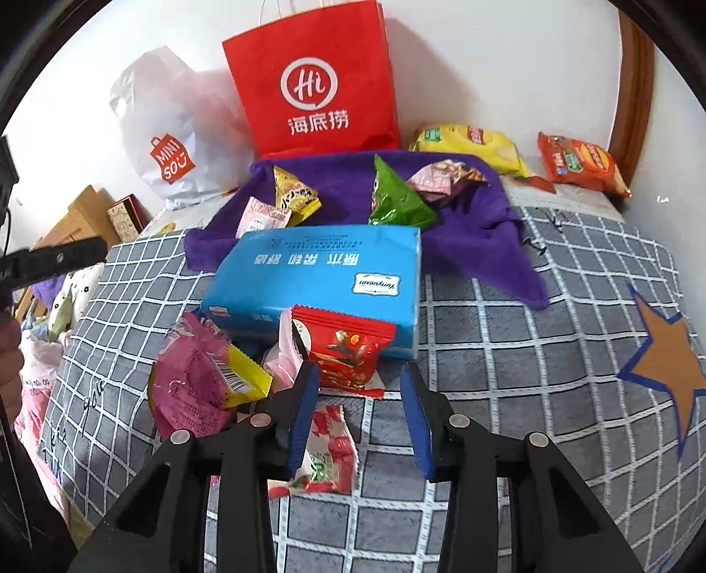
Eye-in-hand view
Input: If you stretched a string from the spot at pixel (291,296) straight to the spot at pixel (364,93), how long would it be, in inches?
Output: 12.2in
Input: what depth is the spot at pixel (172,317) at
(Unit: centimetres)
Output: 25.2cm
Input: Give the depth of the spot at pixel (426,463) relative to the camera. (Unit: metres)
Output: 0.070m
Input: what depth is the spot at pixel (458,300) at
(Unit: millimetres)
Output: 215mm
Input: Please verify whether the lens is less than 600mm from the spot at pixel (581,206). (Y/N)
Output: Y
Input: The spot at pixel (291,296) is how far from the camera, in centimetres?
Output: 16.7cm
